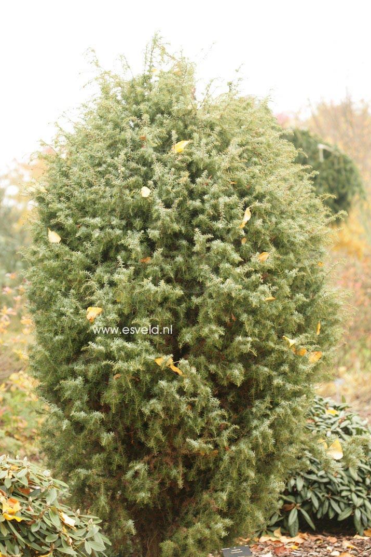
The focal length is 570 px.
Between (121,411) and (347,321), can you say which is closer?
(121,411)

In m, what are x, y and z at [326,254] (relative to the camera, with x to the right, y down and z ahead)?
(0.79, -0.13, 3.19)

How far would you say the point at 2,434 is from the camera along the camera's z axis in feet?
15.5

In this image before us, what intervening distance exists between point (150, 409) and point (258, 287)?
764mm

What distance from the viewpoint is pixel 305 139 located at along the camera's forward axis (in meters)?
10.1

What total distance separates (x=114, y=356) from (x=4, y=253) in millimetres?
10244

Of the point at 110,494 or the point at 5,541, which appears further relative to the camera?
the point at 110,494

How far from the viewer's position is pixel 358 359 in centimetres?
873

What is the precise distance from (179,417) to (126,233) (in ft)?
2.99

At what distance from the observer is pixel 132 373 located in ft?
8.45

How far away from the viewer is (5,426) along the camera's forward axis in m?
5.74

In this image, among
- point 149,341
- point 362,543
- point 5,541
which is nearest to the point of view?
point 5,541

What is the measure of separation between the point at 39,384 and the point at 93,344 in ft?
2.14

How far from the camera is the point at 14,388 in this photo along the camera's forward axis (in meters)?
5.75

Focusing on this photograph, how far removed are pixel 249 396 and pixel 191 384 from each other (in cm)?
38

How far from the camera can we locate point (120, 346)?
2.54m

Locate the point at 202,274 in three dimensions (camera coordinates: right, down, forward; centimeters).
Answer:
(8, -2, 263)

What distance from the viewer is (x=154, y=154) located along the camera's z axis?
2.81 meters

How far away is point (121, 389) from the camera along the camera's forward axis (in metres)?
2.59

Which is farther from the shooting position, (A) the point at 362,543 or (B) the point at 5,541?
(A) the point at 362,543

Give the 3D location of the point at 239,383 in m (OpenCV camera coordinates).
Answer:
(0.25, 0.49, 2.63)

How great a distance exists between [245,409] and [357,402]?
14.2ft

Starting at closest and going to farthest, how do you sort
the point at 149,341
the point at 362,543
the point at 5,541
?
the point at 5,541
the point at 149,341
the point at 362,543
